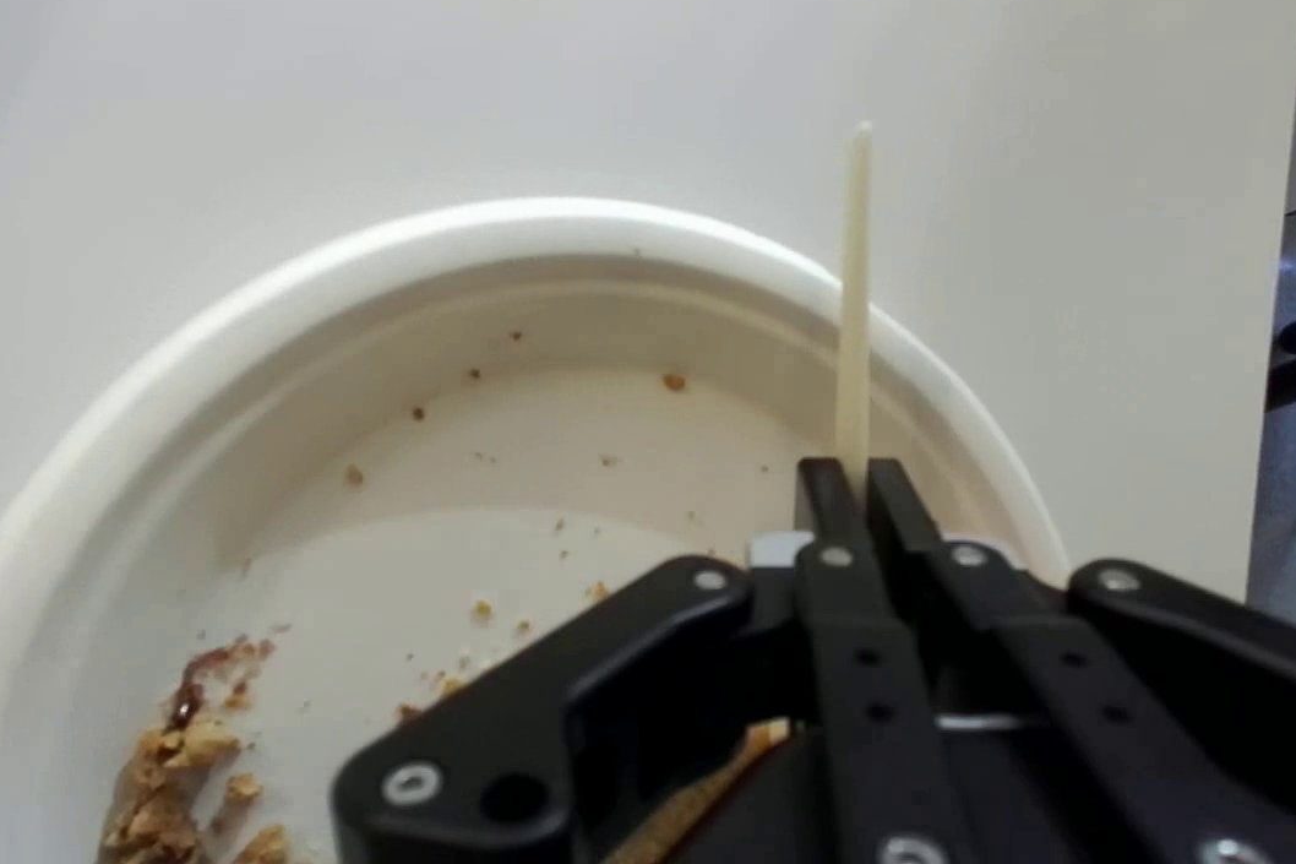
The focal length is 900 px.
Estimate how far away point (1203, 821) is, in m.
0.072
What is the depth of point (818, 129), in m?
0.223
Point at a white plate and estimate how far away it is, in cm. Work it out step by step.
Position in the image: (189, 534)
Opposite edges: (190, 324), (441, 670)
Size in pixels = sqrt((441 - 190)**2 + (670 - 324)**2) = 427 px
Real size ~ 7.5 cm
Distance from the camera = focal length * real size / size in pixels = 900 * 7.5 / 427 = 15.8 cm
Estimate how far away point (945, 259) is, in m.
0.231
